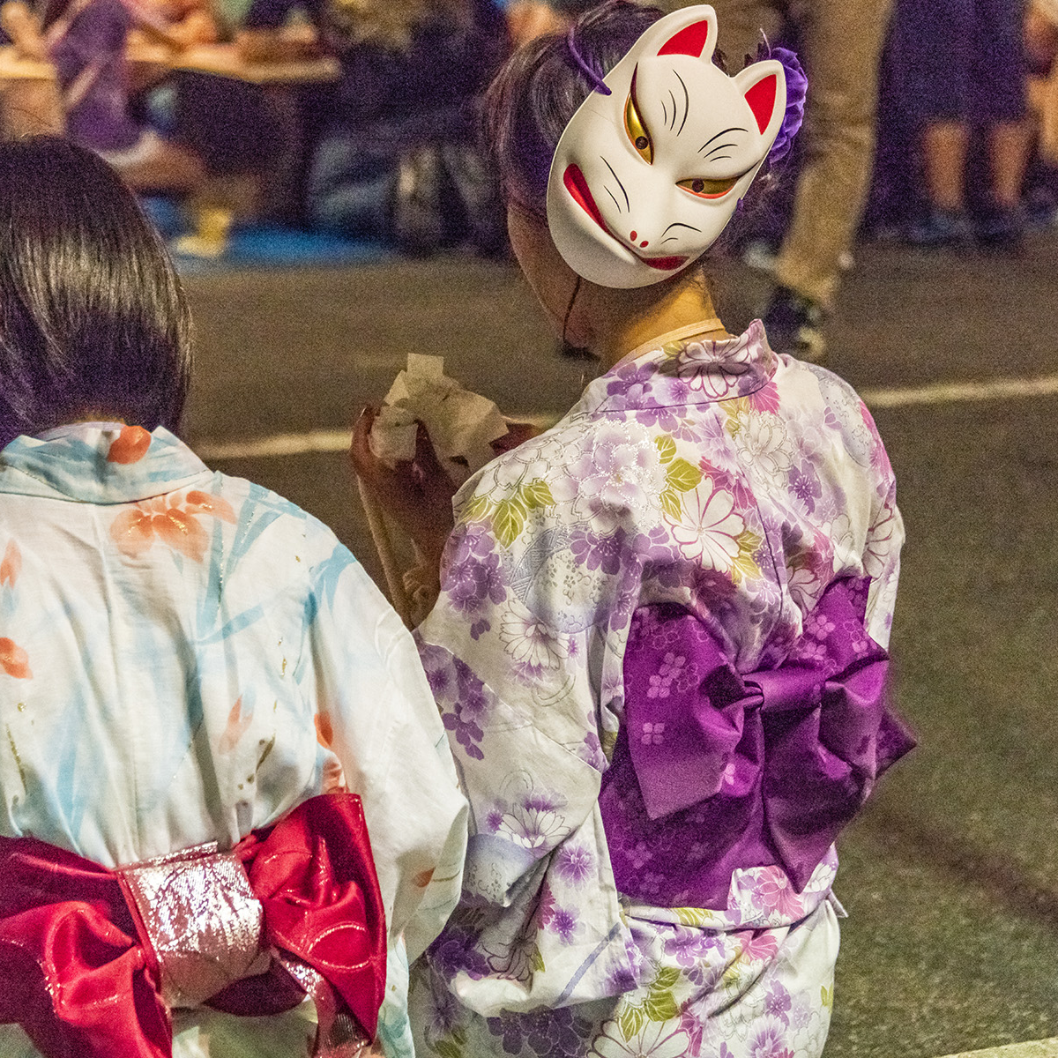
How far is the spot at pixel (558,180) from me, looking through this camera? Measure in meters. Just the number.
2.336

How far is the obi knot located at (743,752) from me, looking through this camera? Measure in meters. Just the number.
2.373

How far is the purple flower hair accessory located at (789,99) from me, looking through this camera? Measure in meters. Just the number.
2.383

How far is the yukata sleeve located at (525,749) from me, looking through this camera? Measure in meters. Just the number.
2.312

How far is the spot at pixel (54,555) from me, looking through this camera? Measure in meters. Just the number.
2.074

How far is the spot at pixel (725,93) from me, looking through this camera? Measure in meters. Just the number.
2.311

